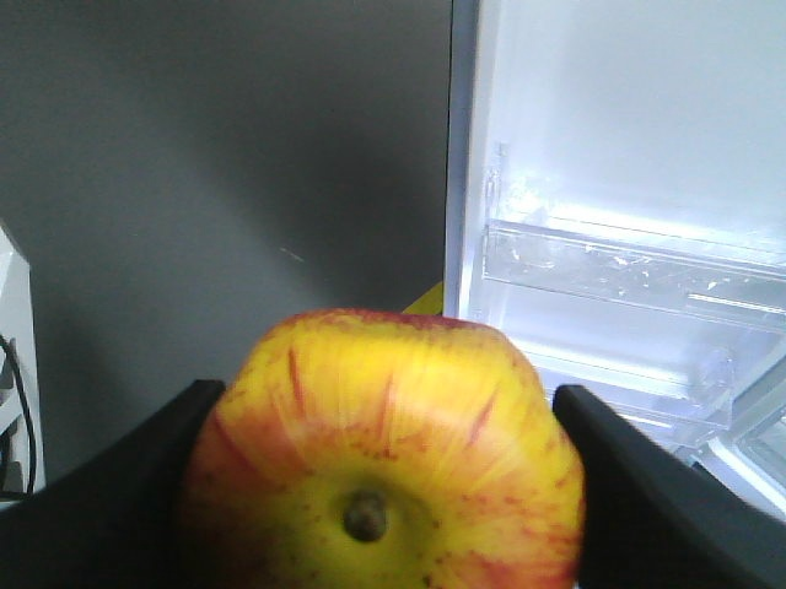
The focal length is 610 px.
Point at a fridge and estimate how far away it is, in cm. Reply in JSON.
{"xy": [618, 138], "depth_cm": 44.9}
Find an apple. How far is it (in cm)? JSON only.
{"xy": [381, 450], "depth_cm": 8.7}
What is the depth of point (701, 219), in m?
0.496
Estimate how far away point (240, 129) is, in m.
1.609
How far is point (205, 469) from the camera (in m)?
0.092
